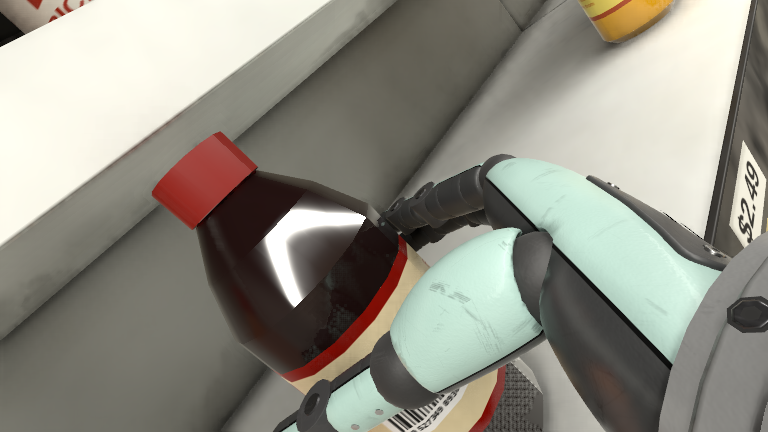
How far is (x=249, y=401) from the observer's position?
0.401m

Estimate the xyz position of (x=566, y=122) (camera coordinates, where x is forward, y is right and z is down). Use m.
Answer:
(0.349, 0.160, -0.082)

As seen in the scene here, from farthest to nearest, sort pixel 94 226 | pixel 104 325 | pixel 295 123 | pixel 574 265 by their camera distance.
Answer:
pixel 295 123, pixel 104 325, pixel 94 226, pixel 574 265

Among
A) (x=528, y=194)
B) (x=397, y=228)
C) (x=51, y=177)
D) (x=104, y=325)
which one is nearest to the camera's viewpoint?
(x=528, y=194)

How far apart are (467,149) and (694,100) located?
0.266 metres

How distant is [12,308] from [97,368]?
4.53 inches

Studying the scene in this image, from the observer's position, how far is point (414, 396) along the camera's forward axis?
0.088 metres

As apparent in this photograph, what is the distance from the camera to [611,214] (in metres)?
0.071

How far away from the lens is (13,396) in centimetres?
32.9

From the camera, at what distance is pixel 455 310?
0.255 ft

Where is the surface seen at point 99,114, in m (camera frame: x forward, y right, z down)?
(0.127, -0.091, -0.033)

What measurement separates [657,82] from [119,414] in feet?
1.731

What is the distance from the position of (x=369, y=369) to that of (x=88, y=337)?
0.384 metres

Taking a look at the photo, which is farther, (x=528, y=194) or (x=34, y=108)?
(x=34, y=108)

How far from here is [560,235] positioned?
0.238 ft

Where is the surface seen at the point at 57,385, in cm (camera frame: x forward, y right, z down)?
(34.5, -28.4, 14.7)

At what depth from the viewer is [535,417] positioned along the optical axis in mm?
149

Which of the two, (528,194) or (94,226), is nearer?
(528,194)

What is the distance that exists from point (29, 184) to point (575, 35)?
0.585m

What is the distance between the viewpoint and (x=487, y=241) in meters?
0.080

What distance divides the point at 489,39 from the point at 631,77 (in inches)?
18.68

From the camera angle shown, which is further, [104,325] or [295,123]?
[295,123]

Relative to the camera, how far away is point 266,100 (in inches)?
16.28
